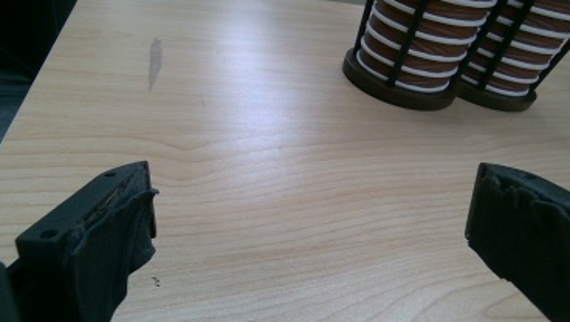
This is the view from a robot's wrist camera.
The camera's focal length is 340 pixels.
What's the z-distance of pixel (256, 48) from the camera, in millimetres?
Looks like 329 millimetres.
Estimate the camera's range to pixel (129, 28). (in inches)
Somewhere near 12.2 inches.
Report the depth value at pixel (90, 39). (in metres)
Somewhere near 0.279 metres.
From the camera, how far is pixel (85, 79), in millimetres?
It's 231 millimetres away.
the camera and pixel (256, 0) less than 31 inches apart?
yes
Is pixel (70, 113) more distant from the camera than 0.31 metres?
no
